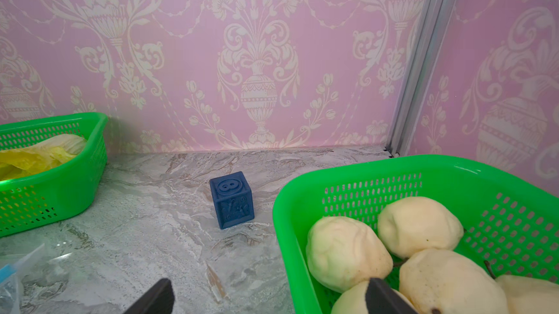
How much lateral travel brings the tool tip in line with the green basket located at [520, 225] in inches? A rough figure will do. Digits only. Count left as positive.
-10
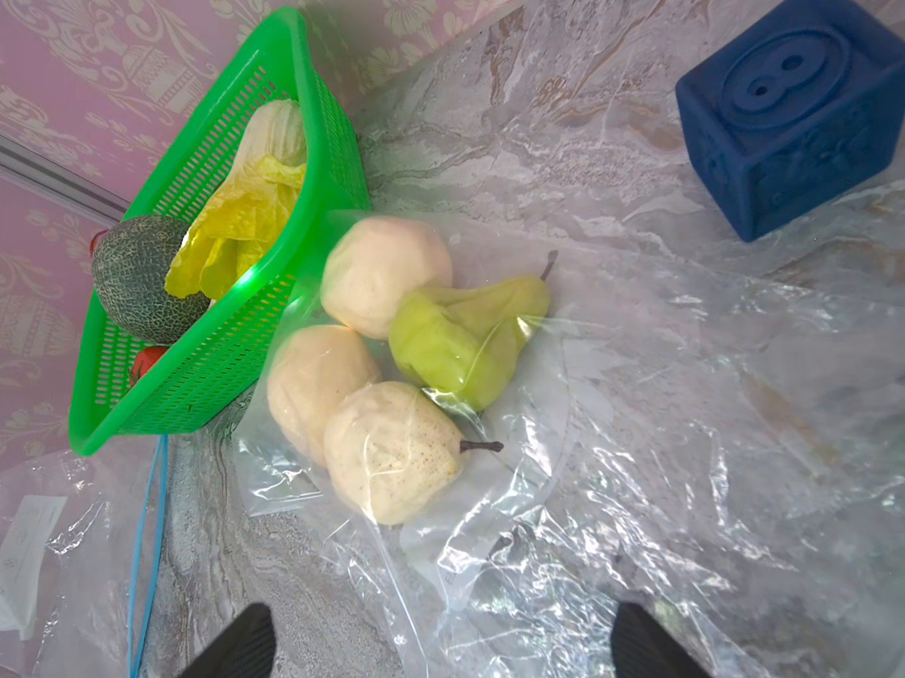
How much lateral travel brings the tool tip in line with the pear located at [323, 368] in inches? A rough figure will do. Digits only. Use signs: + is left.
3
